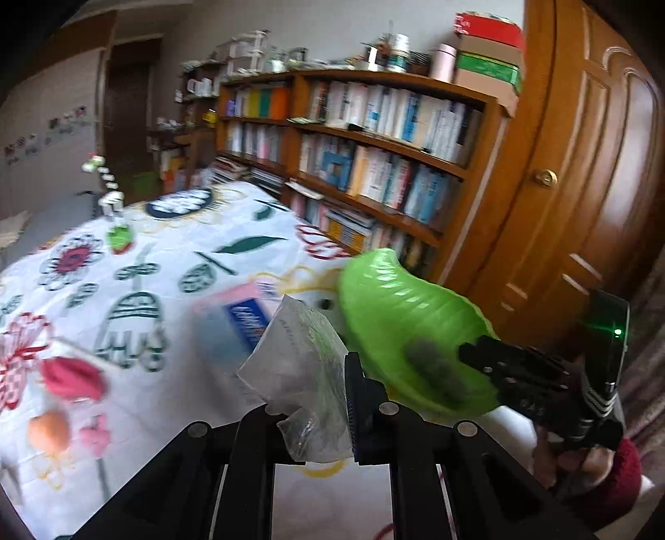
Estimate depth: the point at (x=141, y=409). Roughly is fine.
~16 centimetres.
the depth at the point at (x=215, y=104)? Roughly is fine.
~156 centimetres.
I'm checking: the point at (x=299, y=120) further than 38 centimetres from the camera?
Yep.
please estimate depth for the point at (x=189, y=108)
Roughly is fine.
~168 centimetres.
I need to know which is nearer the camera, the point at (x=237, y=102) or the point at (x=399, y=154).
The point at (x=399, y=154).
